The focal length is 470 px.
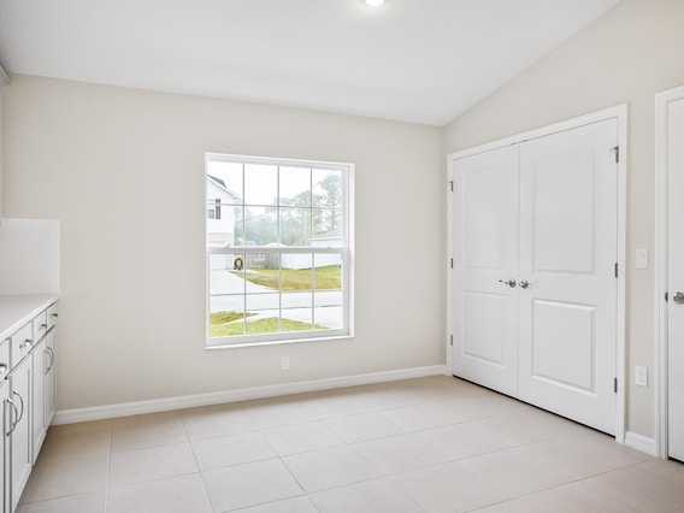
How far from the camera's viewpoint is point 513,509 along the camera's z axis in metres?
2.22

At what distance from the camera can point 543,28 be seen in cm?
318

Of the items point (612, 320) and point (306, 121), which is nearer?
point (612, 320)

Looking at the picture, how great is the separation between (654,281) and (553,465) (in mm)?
1216

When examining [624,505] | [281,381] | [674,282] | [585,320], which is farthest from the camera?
[281,381]

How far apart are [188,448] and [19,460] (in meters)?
0.94

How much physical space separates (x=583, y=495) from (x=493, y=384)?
5.42 ft

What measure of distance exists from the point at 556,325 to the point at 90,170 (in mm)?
3471

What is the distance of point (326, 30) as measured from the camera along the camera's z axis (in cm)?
298

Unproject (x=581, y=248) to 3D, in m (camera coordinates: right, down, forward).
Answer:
(1.62, -0.05, 3.25)

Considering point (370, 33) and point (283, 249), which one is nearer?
point (370, 33)

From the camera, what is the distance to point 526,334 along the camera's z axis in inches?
145

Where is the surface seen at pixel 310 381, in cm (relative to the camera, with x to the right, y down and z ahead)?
(-27, 105, 397)

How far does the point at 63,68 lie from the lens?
120 inches

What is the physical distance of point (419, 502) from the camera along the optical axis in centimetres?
226

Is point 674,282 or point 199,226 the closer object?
point 674,282

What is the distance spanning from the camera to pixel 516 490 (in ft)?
7.86

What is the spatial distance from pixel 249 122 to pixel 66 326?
2011 mm

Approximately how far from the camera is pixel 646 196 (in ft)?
9.41

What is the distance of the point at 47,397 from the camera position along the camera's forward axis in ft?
9.20

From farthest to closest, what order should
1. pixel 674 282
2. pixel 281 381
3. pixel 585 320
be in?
1. pixel 281 381
2. pixel 585 320
3. pixel 674 282

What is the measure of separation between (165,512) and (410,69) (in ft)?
10.5

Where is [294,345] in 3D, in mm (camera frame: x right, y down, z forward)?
(-398, 738, 3929)
